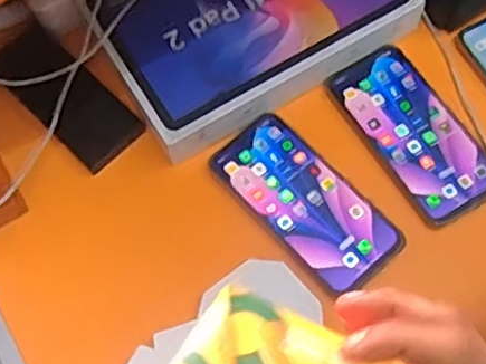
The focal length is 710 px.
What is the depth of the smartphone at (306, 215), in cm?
59.9
